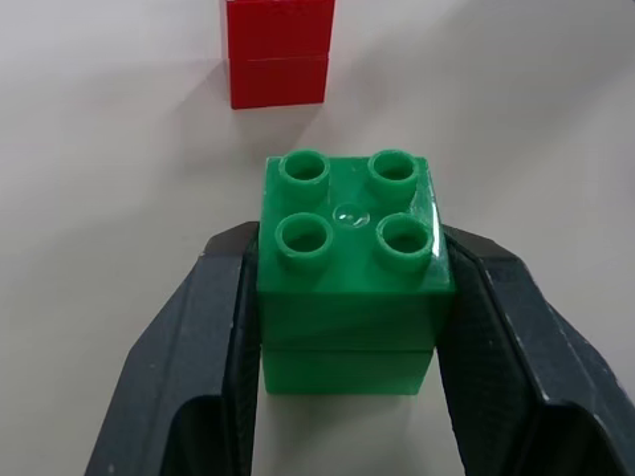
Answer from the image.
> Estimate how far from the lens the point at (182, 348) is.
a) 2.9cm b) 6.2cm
b)
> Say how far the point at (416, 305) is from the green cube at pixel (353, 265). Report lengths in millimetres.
11mm
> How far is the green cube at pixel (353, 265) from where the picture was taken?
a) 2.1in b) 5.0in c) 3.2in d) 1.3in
c)
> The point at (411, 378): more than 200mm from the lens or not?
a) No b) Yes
a)
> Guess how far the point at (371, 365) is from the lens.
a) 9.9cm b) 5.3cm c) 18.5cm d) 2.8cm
a)
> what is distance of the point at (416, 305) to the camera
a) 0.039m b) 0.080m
b)
